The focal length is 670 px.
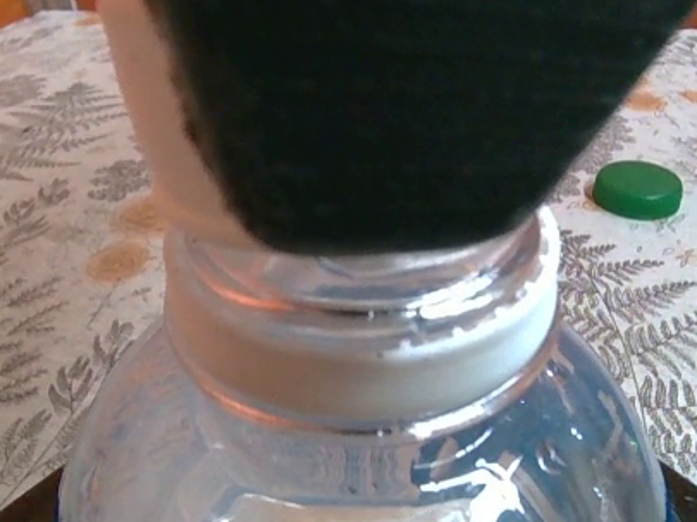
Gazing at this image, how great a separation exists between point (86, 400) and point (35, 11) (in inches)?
24.94

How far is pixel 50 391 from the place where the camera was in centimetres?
23.9

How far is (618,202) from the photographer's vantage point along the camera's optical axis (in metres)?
0.316

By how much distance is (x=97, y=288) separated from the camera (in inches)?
11.32

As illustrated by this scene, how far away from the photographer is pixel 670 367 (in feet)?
0.772

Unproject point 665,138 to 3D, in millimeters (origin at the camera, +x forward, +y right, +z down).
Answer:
(381, 182, -70)

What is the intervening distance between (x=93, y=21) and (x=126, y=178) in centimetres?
35.0

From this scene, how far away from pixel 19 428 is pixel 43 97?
1.067 feet

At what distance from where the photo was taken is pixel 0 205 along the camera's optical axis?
1.151 feet

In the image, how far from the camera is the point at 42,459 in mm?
215

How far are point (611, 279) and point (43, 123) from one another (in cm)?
36.4

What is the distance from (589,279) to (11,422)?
8.84 inches

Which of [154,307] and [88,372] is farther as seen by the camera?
[154,307]

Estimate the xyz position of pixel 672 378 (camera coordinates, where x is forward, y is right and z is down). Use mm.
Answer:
(231, 111, 40)

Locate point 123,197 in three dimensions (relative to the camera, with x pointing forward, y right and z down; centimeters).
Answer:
(35.2, -11.8, -3.4)

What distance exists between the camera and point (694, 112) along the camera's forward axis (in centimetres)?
40.7

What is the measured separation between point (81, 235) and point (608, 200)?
0.254 m

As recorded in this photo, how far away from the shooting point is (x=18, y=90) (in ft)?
1.611

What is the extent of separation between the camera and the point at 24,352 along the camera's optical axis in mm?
257
